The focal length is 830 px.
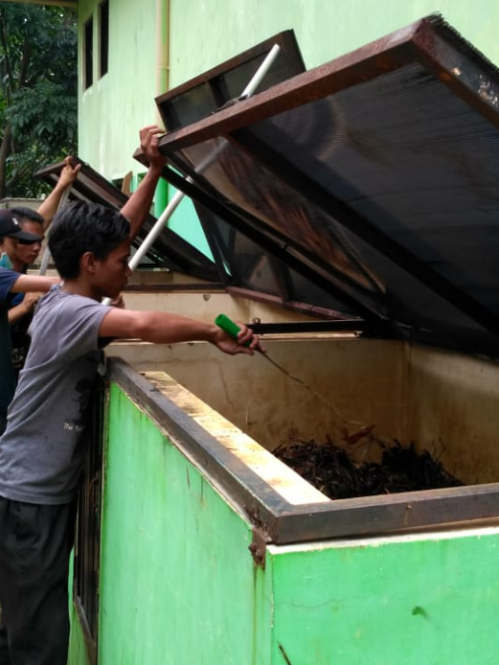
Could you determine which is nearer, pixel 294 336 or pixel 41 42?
pixel 294 336

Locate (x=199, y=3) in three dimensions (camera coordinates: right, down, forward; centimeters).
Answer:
(-40, -267, 670)

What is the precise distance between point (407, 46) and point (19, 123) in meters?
13.3

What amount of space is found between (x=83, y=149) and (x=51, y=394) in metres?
10.5

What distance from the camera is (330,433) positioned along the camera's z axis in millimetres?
3321

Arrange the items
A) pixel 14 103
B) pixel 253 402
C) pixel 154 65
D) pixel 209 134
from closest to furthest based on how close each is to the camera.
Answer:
pixel 209 134 → pixel 253 402 → pixel 154 65 → pixel 14 103

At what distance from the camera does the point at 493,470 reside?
9.52 ft

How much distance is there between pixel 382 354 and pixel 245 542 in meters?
2.17

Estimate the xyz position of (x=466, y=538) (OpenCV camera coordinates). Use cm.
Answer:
(32, 30, 120)

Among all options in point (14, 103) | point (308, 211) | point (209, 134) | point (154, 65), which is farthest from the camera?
point (14, 103)

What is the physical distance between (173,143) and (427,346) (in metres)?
1.42

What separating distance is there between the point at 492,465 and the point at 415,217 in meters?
1.24

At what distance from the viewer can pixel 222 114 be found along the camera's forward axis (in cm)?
185

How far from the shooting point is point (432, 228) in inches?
79.6

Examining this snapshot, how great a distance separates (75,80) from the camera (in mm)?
14778

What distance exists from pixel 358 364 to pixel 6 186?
12.9 metres

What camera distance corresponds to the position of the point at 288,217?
2.67m

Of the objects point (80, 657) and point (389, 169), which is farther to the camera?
point (80, 657)

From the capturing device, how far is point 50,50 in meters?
14.8

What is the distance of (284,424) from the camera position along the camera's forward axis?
10.7 ft

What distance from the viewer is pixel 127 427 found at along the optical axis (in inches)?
84.2

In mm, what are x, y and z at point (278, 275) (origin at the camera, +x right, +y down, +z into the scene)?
(135, -269, 3904)
